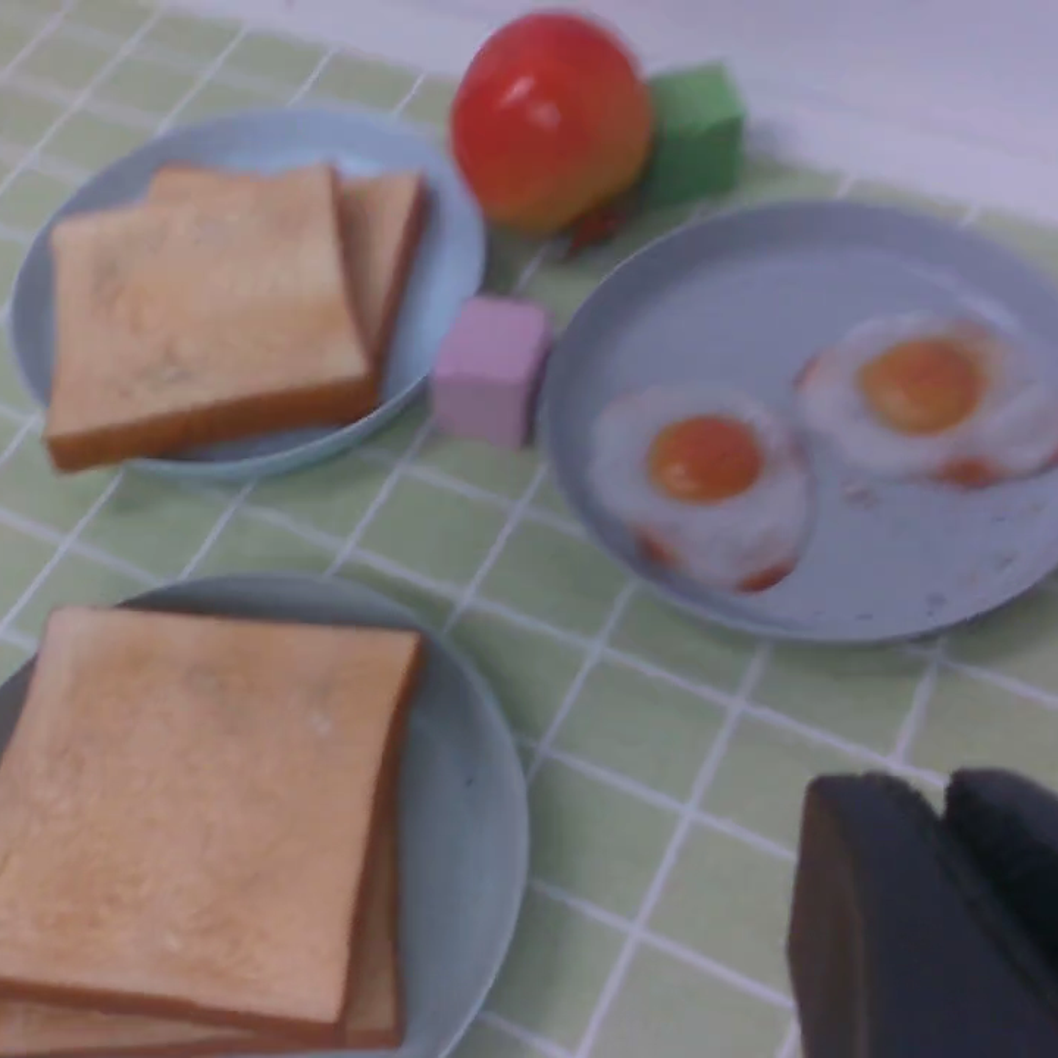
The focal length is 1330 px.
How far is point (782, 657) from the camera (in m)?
0.42
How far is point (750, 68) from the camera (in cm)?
55.4
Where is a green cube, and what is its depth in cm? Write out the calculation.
Location: (691, 174)
Opposite edges: (689, 201), (699, 67)
Size in pixels = sqrt((699 - 689)**2 + (201 - 67)**2) = 134 px
Actual size ~ 5.1 cm
Distance = focal length * actual size / size in pixels = 1330 * 5.1 / 134 = 50.6 cm
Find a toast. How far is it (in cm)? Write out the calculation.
Location: (209, 335)
Opposite edges: (55, 351), (349, 291)
Size in pixels = sqrt((349 - 55)**2 + (351 - 291)**2) = 300 px
Actual size ~ 11.0 cm
Distance = focal length * actual size / size in pixels = 1330 * 11.0 / 300 = 48.8 cm
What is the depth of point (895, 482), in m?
0.45
